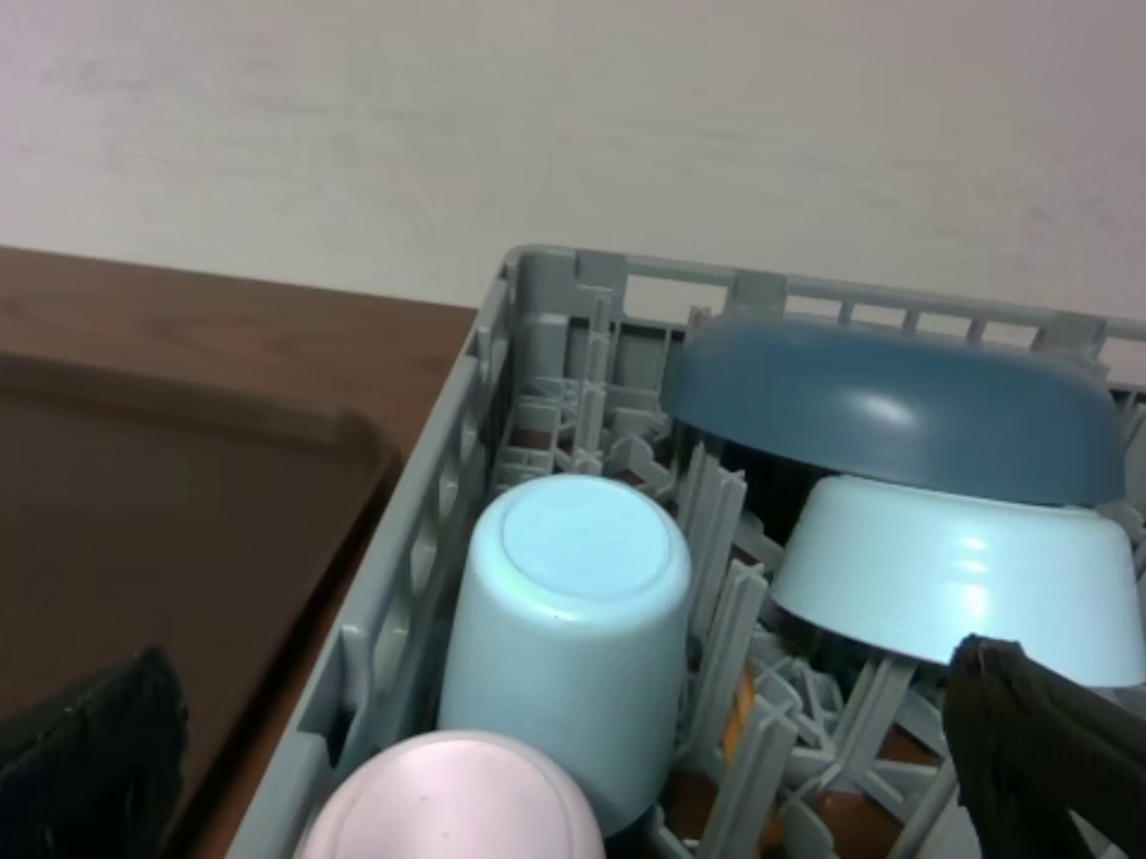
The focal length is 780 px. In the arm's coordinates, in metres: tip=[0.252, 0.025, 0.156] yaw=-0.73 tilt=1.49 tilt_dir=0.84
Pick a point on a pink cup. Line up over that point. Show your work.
Pink cup: pixel (461, 795)
Where the gripper would land: below the picture
Offset right in the picture ≈ -0.012 m
Offset up in the picture ≈ 0.025 m
Picture right, in the arm's axes = (cos(yaw), sin(yaw)) = (cos(-0.73), sin(-0.73)) = (0.745, -0.667)
Picture up, in the arm's axes = (-sin(yaw), cos(yaw)) = (0.667, 0.745)
Move = offset right * picture right + offset up * picture up = -0.012 * (0.745, -0.667) + 0.025 * (0.667, 0.745) = (0.008, 0.027) m
Target = tip + move = (0.252, 0.025) + (0.008, 0.027) = (0.260, 0.052) m
Length of the move = sqrt(0.008^2 + 0.027^2) = 0.028 m
Already lined up (within 0.02 m)? 0.028 >= 0.02, so no
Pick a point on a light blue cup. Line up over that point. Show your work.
Light blue cup: pixel (567, 647)
Where the gripper would land: below the picture
Offset right in the picture ≈ 0.008 m
Offset up in the picture ≈ 0.063 m
Picture right, in the arm's axes = (cos(yaw), sin(yaw)) = (cos(-0.73), sin(-0.73)) = (0.745, -0.667)
Picture up, in the arm's axes = (-sin(yaw), cos(yaw)) = (0.667, 0.745)
Move = offset right * picture right + offset up * picture up = 0.008 * (0.745, -0.667) + 0.063 * (0.667, 0.745) = (0.048, 0.042) m
Target = tip + move = (0.252, 0.025) + (0.048, 0.042) = (0.300, 0.067) m
Length of the move = sqrt(0.048^2 + 0.042^2) = 0.064 m
Already lined up (within 0.02 m)? 0.064 >= 0.02, so no
